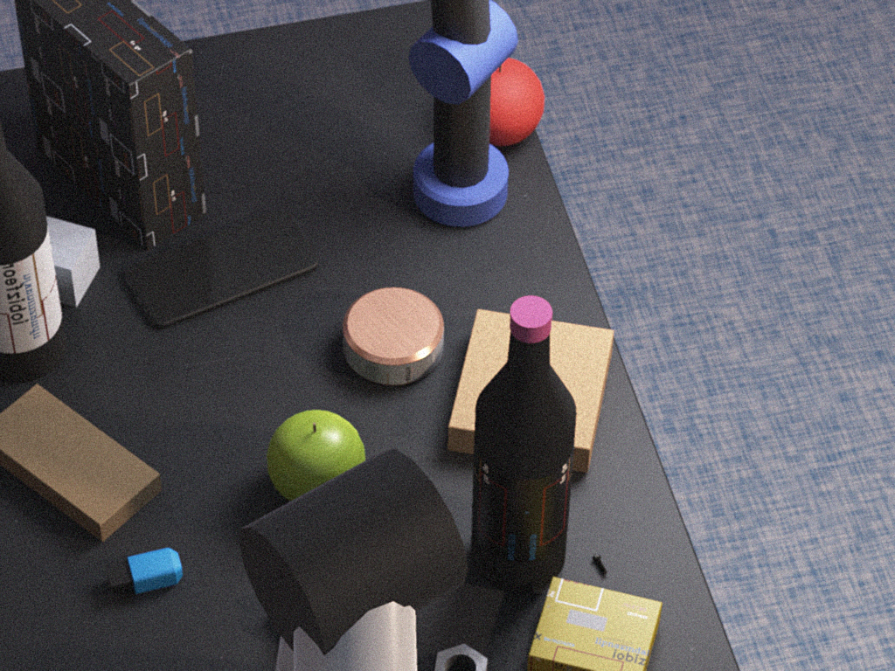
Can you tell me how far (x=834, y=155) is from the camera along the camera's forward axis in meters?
3.53

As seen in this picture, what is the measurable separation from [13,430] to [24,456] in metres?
0.03

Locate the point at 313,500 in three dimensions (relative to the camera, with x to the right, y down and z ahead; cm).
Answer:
(-7.9, 9.7, 157.1)

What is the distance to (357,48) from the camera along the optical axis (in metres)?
2.51

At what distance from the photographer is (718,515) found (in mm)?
3159

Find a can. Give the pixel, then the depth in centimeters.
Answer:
(393,335), 224.0 centimeters

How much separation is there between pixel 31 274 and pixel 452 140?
1.277 ft

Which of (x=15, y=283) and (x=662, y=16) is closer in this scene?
(x=15, y=283)

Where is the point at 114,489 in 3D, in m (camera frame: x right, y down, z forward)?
(-0.267, 0.124, 2.149)

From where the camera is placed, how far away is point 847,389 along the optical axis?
3283mm

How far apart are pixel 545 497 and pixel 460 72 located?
395 mm

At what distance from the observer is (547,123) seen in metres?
3.57

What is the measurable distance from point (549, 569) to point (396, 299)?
0.29 meters

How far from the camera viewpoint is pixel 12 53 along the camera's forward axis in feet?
11.94

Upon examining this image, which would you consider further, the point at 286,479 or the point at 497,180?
the point at 497,180

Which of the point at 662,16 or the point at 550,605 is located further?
the point at 662,16

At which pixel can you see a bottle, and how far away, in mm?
(523, 460), 1984 mm

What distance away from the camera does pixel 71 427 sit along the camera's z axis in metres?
2.19

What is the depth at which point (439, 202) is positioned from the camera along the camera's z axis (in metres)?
2.34
